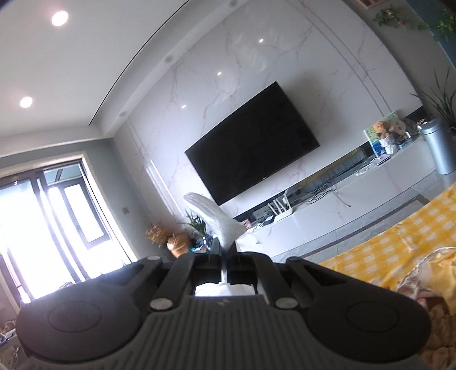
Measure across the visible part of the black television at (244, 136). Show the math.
Physical size ≈ 66.0 cm
Edge pixels: (230, 114), (269, 175)
Size in the image = √((269 - 230)² + (175 - 114)²) = 72 px
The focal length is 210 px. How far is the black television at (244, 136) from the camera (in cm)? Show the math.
Distance from the camera = focal length × physical size / size in the image = 210 × 66.0 / 72 = 192.5 cm
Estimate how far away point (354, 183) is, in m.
1.44
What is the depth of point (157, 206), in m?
2.68
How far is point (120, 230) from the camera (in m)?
2.42
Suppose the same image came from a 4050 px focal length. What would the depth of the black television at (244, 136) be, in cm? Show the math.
Distance from the camera = focal length × physical size / size in the image = 4050 × 66.0 / 72 = 3712.5 cm
